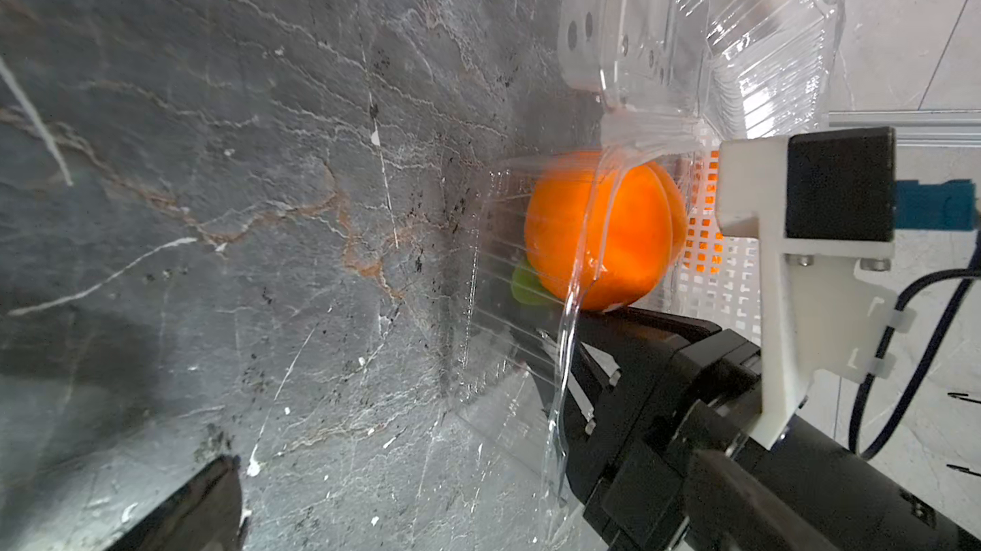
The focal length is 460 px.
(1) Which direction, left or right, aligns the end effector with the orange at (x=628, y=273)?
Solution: right
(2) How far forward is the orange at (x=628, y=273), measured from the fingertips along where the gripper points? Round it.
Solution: 9 cm
